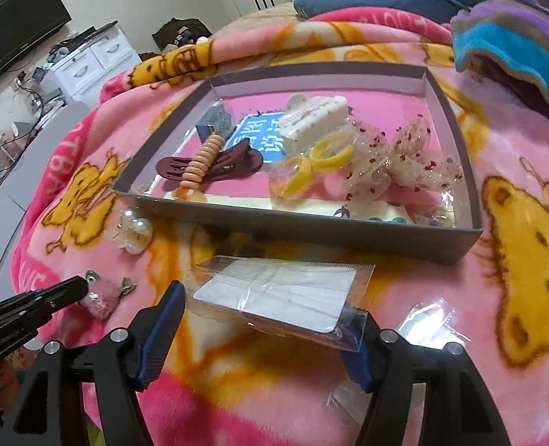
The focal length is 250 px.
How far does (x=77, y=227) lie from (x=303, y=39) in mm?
461

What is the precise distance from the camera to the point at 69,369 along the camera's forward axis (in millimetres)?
51

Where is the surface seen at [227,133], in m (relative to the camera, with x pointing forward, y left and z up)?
(0.257, 0.051, 0.099)

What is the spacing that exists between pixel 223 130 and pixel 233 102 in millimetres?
101

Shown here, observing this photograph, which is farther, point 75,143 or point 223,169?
point 75,143

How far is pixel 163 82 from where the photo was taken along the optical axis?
1.357ft

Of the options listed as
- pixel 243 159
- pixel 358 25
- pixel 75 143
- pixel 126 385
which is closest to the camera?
pixel 126 385

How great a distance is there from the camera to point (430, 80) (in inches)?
8.02

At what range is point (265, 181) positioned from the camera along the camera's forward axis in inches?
8.31

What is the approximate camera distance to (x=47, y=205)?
33.5cm

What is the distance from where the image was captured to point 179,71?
16.12 inches

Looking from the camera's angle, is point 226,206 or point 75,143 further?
point 75,143

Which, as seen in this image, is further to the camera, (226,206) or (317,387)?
(226,206)

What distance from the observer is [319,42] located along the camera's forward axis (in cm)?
34.9

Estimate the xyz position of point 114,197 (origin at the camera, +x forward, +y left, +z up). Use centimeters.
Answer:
(27.4, 20.8, 3.4)

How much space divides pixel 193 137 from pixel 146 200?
0.137 metres

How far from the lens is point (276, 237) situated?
173mm

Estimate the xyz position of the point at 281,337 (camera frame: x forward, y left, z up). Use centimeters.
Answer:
(13.5, -0.5, -6.7)

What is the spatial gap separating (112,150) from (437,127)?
0.477m

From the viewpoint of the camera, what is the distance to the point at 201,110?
31.6cm

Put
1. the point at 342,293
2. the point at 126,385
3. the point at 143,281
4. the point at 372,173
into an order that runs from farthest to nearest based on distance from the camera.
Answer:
the point at 143,281 > the point at 372,173 > the point at 342,293 > the point at 126,385

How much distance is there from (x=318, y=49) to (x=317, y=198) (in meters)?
0.344

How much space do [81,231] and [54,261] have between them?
0.082 meters
